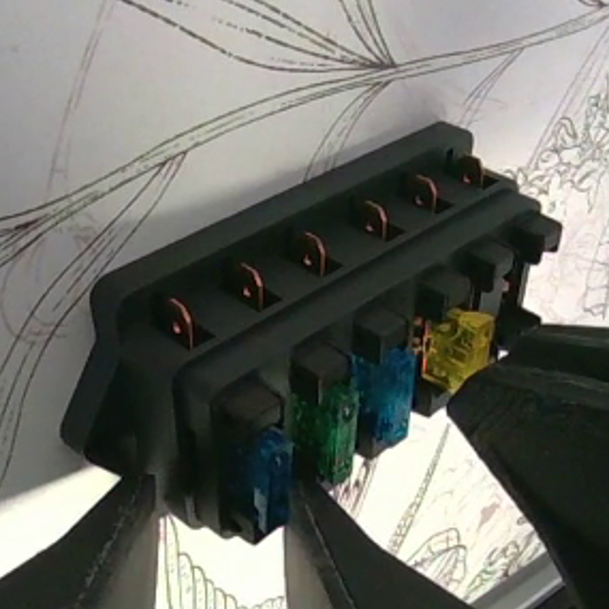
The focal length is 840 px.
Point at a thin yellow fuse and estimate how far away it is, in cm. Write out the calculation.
Position in the image: (462, 340)
Endpoints: (426, 346), (489, 353)
Span in the image = √((489 − 426)² + (353 − 346)²) = 63 px
Real span ≈ 1.2 cm
Depth = focal length × real span ÷ span in the image = 840 × 1.2 ÷ 63 = 16.0 cm
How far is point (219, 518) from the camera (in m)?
0.14
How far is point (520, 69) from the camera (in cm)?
19.4
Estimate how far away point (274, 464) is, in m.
0.13
